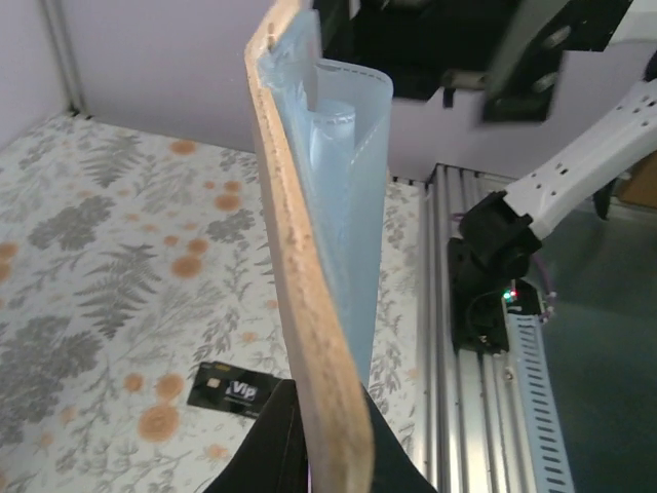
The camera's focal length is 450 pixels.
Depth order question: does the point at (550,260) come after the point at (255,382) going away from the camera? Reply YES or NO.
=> YES
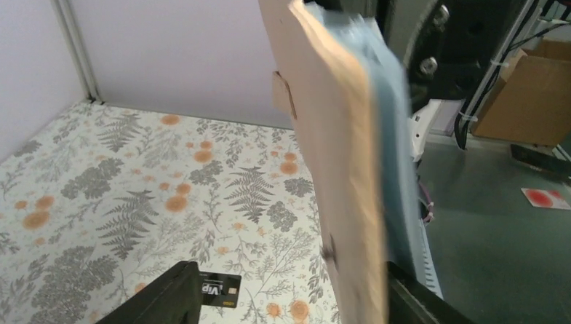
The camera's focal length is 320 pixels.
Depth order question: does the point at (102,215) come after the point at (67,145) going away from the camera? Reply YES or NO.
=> NO
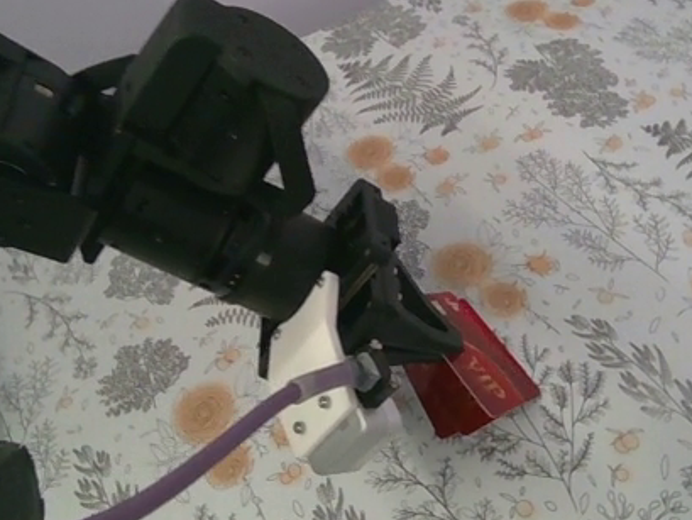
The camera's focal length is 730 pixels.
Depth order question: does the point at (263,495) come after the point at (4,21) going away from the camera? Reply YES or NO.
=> NO
